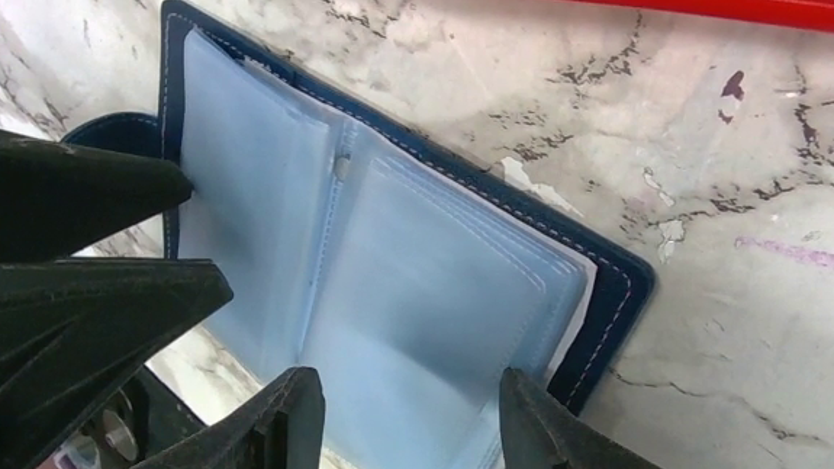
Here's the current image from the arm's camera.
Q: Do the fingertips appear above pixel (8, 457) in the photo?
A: Yes.
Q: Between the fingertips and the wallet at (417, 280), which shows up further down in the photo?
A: The fingertips.
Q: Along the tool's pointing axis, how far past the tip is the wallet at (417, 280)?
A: 2.2cm.
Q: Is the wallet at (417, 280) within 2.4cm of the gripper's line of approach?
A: Yes.
